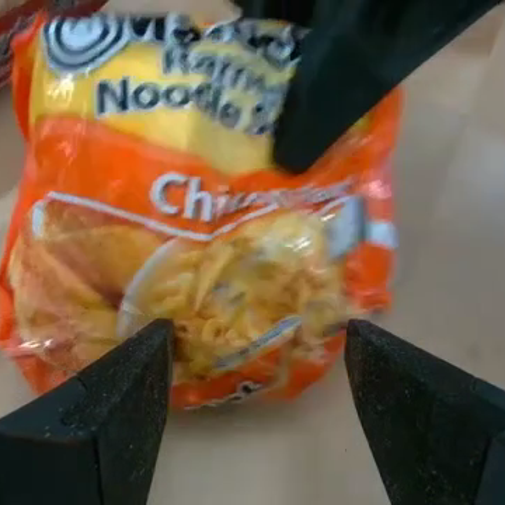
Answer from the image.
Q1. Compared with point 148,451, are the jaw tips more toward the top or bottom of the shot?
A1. Top.

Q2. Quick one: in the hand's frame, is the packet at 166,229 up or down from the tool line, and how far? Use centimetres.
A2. 2.4cm up.

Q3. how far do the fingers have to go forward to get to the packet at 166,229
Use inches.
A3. Approximately 0.4in.

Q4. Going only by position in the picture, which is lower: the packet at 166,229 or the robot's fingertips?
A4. The robot's fingertips.

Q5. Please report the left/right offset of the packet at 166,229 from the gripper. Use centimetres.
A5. 2.2cm to the left.

